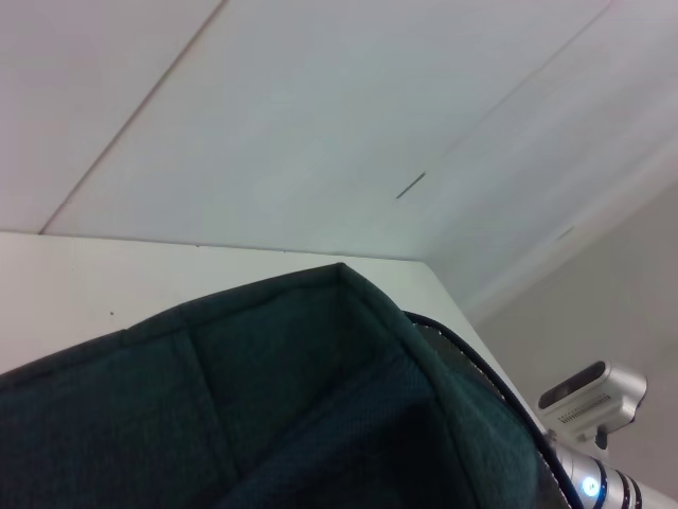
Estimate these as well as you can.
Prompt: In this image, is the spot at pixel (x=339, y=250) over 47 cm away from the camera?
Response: yes

